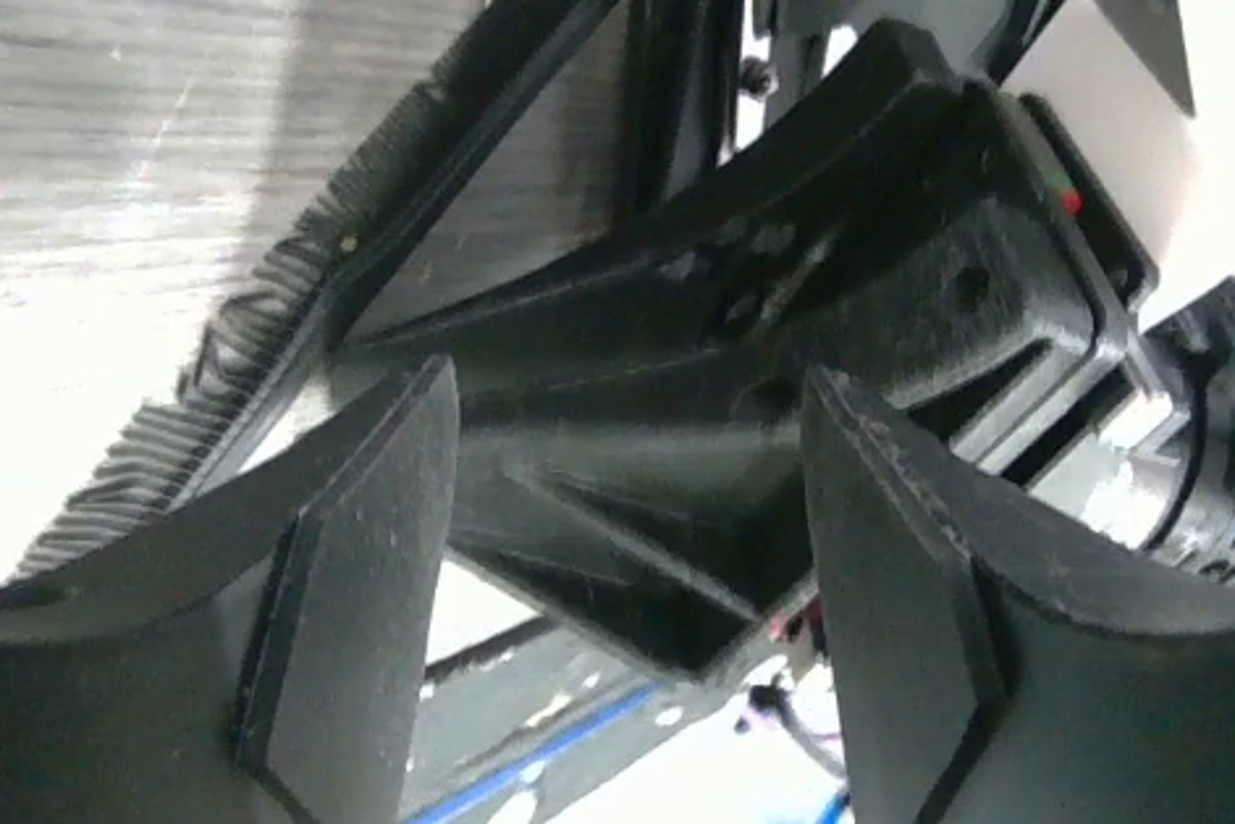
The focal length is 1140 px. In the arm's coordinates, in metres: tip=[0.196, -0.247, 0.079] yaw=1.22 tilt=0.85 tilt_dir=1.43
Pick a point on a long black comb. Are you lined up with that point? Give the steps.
Long black comb: pixel (279, 326)
Where the gripper would land, going straight down: (316, 180)
Gap right in the picture: about -0.012 m
Gap up in the picture: about -0.025 m
Picture right, in the arm's axes = (cos(yaw), sin(yaw)) = (cos(1.22), sin(1.22)) = (0.344, 0.939)
Picture up, in the arm's axes = (-sin(yaw), cos(yaw)) = (-0.939, 0.344)
Move = gap right * picture right + gap up * picture up = -0.012 * (0.344, 0.939) + (-0.025) * (-0.939, 0.344) = (0.019, -0.020) m
Target = tip + move = (0.196, -0.247) + (0.019, -0.020) = (0.215, -0.267) m
Distance to move = sqrt(0.019^2 + (-0.020)^2) = 0.028 m
Lined up (within 0.02 m)? 0.028 >= 0.02, so no
